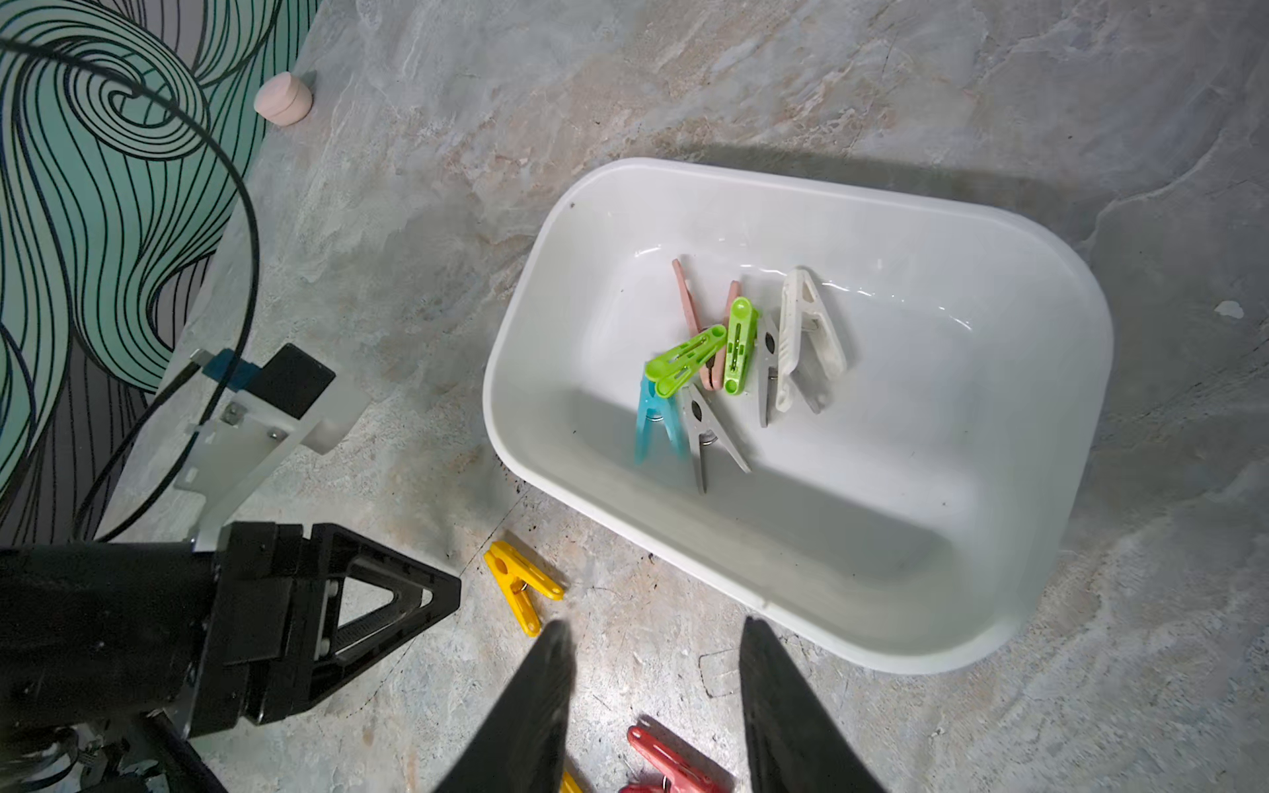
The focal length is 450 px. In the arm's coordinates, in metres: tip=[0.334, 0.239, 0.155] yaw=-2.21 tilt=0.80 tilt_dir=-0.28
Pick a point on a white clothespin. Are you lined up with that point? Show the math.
White clothespin: pixel (804, 315)
Where the gripper would land, going straight down: (722, 593)
Offset right in the image ≈ 0.039 m
Offset up in the image ≈ 0.126 m
Image right, in the arm's axes = (cos(yaw), sin(yaw)) = (cos(-2.21), sin(-2.21)) = (-0.597, -0.803)
Image up, in the arm's axes = (-sin(yaw), cos(yaw)) = (0.803, -0.597)
Move = offset right * image right + offset up * image up = 0.039 * (-0.597, -0.803) + 0.126 * (0.803, -0.597) = (0.078, -0.107) m
Goal = tip + move = (0.334, 0.239) + (0.078, -0.107) = (0.412, 0.132) m
Distance to move = sqrt(0.078^2 + (-0.107)^2) = 0.132 m
Lined up (within 0.02 m)? 0.132 >= 0.02, so no
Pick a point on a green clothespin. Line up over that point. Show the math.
Green clothespin: pixel (671, 367)
Where the gripper would land, going straight down: (722, 593)
Offset right in the image ≈ -0.030 m
Offset up in the image ≈ 0.099 m
Image right, in the arm's axes = (cos(yaw), sin(yaw)) = (cos(-2.21), sin(-2.21)) = (-0.597, -0.803)
Image up, in the arm's axes = (-sin(yaw), cos(yaw)) = (0.803, -0.597)
Move = offset right * image right + offset up * image up = -0.030 * (-0.597, -0.803) + 0.099 * (0.803, -0.597) = (0.097, -0.035) m
Goal = tip + move = (0.334, 0.239) + (0.097, -0.035) = (0.431, 0.204) m
Distance to move = sqrt(0.097^2 + (-0.035)^2) = 0.103 m
Lined up to begin with (within 0.02 m)? 0.103 >= 0.02, so no
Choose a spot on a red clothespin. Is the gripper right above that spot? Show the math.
Red clothespin: pixel (663, 761)
Where the gripper would land, going straight down: (722, 593)
Offset right in the image ≈ -0.043 m
Offset up in the image ≈ -0.081 m
Image right, in the arm's axes = (cos(yaw), sin(yaw)) = (cos(-2.21), sin(-2.21)) = (-0.597, -0.803)
Image up, in the arm's axes = (-sin(yaw), cos(yaw)) = (0.803, -0.597)
Move = offset right * image right + offset up * image up = -0.043 * (-0.597, -0.803) + (-0.081) * (0.803, -0.597) = (-0.039, 0.083) m
Goal = tip + move = (0.334, 0.239) + (-0.039, 0.083) = (0.295, 0.322) m
Distance to move = sqrt((-0.039)^2 + 0.083^2) = 0.092 m
Lined up (within 0.02 m)? 0.092 >= 0.02, so no
